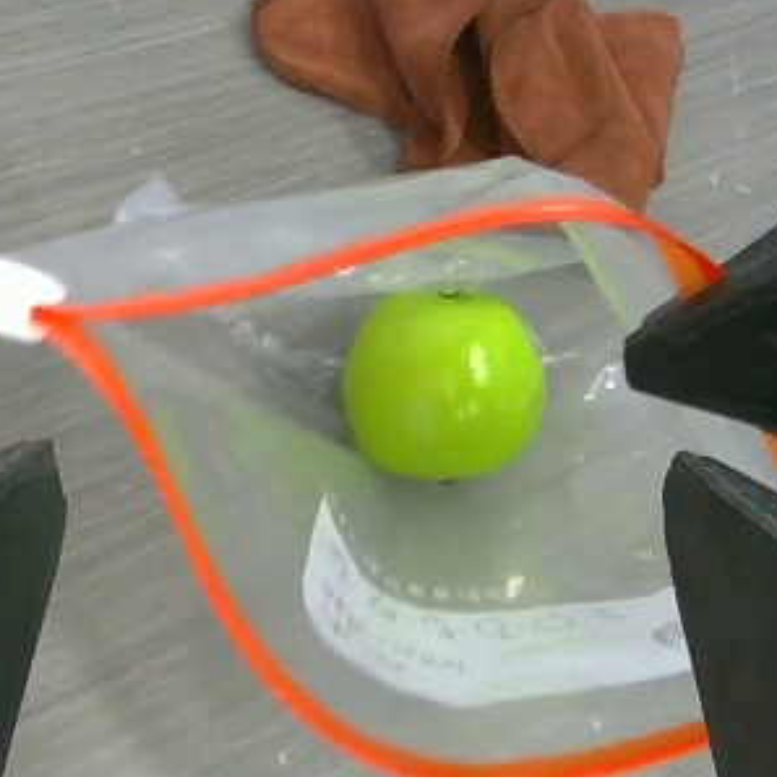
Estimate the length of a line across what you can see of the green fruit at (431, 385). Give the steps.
Actual size ≈ 7.9 cm
Edges: (342, 385), (546, 385)
Size in pixels = 546 - 342 = 204 px
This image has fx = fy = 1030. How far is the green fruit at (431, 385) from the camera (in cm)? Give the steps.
Depth = focal length * actual size / size in pixels = 1030 * 7.9 / 204 = 39.9 cm
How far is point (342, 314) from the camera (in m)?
0.426
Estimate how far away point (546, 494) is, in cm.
42.8
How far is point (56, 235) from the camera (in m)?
0.434
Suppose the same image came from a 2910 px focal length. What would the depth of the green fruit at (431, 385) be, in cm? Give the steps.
Depth = focal length * actual size / size in pixels = 2910 * 7.9 / 204 = 112.7 cm
